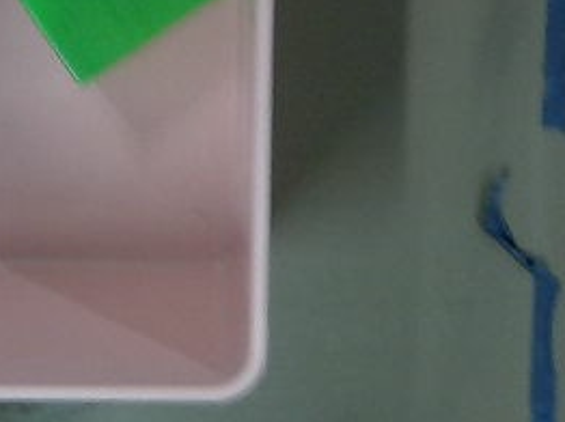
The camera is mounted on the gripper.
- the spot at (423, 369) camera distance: 38.9 cm
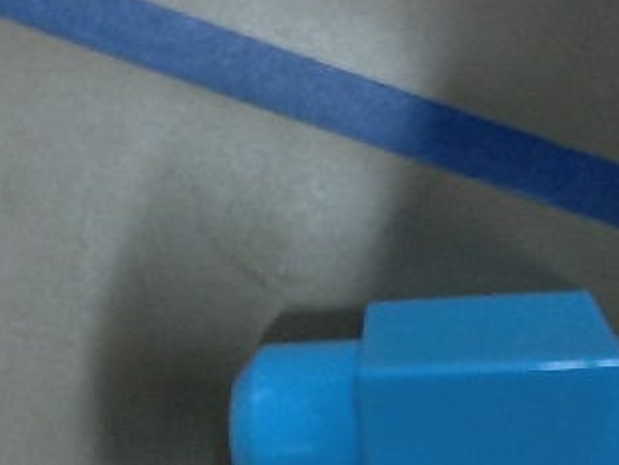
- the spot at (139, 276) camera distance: 15.7 cm
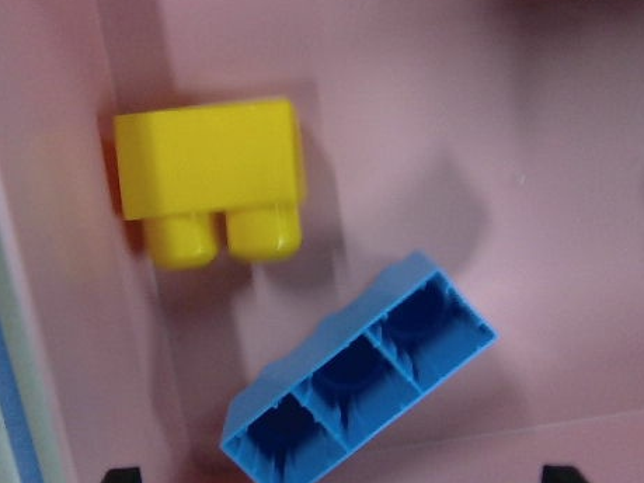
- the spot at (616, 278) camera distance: 29.4 cm
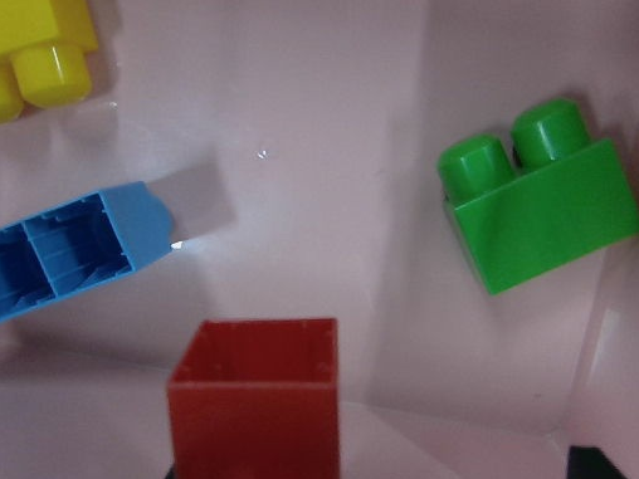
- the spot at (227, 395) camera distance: 10.8 cm
